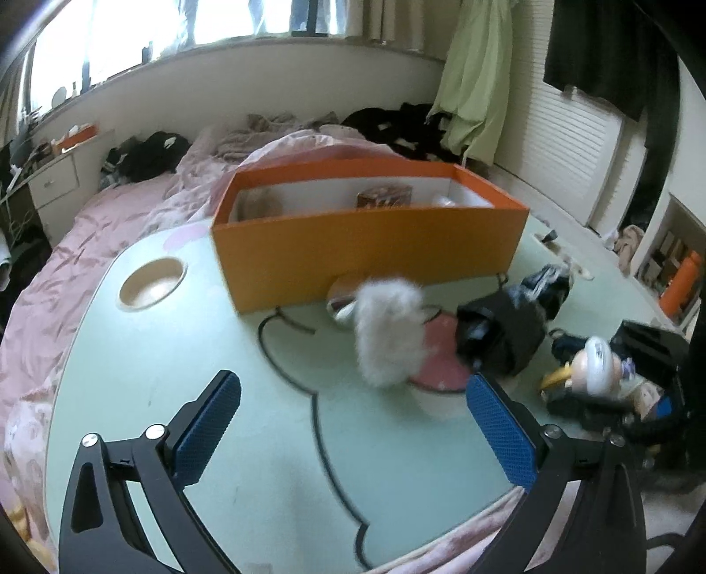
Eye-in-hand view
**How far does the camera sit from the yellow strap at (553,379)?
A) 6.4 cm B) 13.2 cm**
B)

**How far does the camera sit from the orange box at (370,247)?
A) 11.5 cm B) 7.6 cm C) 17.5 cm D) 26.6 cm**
C)

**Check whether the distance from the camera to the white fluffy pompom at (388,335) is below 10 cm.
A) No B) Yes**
A)

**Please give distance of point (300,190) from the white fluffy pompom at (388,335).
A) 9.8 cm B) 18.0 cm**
B)

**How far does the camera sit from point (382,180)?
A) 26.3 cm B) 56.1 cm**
A)

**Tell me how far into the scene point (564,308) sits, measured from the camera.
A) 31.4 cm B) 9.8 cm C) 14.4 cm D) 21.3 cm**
D)

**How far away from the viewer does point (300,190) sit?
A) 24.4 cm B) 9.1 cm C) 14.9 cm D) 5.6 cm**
A)

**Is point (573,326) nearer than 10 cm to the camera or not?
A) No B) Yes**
A)

